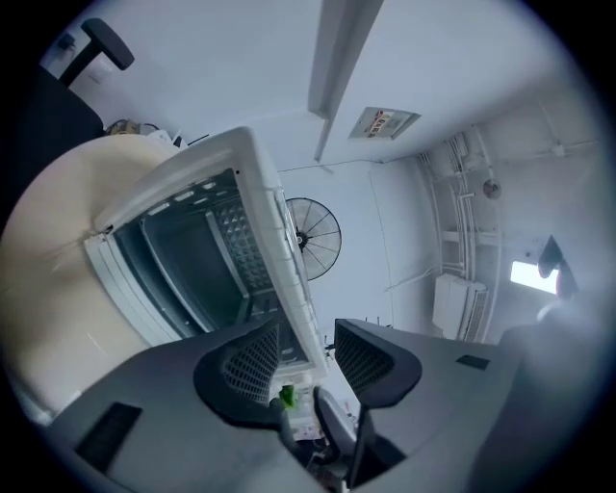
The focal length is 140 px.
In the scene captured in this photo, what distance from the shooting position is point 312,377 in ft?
0.799

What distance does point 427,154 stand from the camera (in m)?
1.561

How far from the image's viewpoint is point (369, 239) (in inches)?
70.29

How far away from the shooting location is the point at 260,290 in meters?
0.460

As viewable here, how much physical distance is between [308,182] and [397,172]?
1.311 m

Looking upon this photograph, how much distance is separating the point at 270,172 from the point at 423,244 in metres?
2.492

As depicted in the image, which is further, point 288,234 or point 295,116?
point 295,116

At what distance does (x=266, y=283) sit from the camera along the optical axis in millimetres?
457

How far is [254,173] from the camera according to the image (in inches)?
4.16

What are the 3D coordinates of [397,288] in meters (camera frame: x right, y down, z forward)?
(1.305, 0.633, 1.892)

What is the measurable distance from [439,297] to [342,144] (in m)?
2.484

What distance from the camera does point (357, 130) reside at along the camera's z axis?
106.0 cm

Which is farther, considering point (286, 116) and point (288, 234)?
point (286, 116)

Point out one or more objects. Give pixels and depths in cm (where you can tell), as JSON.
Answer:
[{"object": "table", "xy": [48, 259]}, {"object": "open toaster oven", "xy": [197, 255], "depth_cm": 28.2}]

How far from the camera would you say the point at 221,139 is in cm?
9.0

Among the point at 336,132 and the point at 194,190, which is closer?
the point at 194,190

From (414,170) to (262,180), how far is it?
8.328ft

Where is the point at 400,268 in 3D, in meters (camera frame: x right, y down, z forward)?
(1.318, 0.328, 1.870)
